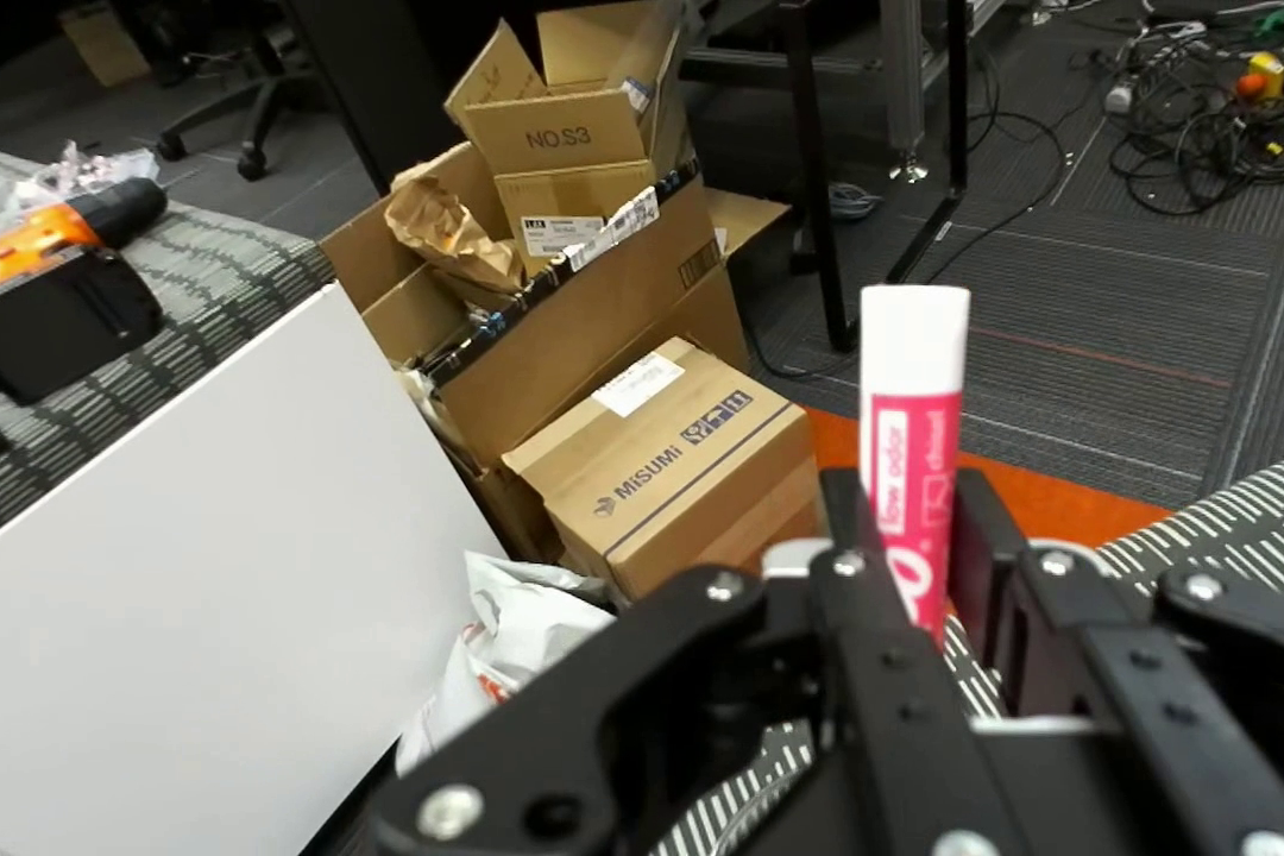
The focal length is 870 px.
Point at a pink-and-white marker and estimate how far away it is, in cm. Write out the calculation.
Location: (916, 316)
Opposite edges: (859, 462), (955, 464)
Size in pixels = sqrt((955 - 859)^2 + (464 - 462)^2) = 96 px
Physical size ≈ 1.7 cm
Depth = focal length * physical size / size in pixels = 870 * 1.7 / 96 = 15.4 cm
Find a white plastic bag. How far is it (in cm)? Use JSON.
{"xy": [535, 622], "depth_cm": 77.8}
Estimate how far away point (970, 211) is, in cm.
152.5
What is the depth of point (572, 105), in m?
0.996
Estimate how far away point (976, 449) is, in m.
1.157
